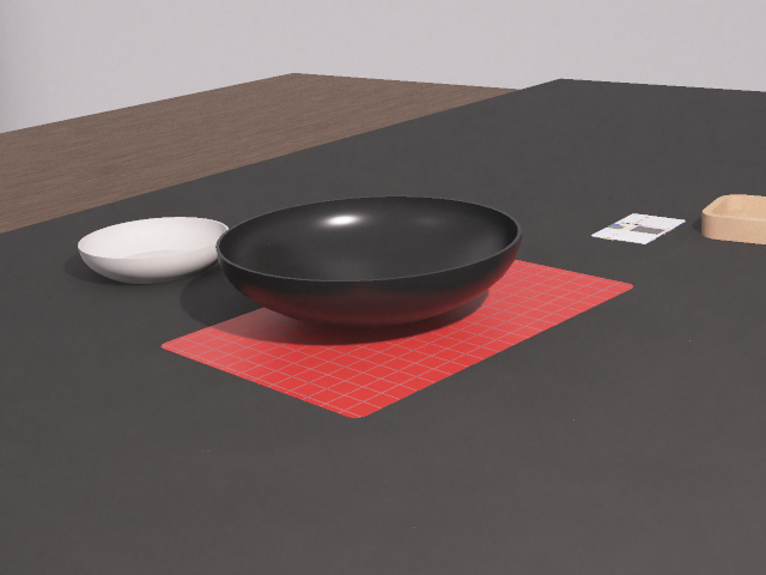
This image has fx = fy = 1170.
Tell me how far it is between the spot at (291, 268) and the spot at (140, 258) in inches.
approx. 5.0 inches
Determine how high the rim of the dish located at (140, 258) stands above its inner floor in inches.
approx. 1.0 inches
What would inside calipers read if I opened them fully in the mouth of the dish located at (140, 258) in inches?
approx. 5.0 inches
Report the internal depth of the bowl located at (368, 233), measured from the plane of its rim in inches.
approx. 2.3 inches
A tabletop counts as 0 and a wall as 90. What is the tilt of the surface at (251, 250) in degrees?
approx. 55°
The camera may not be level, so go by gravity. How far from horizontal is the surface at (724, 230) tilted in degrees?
approx. 90°
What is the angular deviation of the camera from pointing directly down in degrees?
approx. 72°
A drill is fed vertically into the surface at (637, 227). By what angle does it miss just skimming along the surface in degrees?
approx. 90°
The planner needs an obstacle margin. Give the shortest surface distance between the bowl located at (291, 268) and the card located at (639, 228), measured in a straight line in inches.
approx. 6.1 inches
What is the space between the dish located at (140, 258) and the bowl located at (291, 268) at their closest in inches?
approx. 2.4 inches
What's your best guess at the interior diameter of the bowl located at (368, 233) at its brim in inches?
approx. 8.8 inches
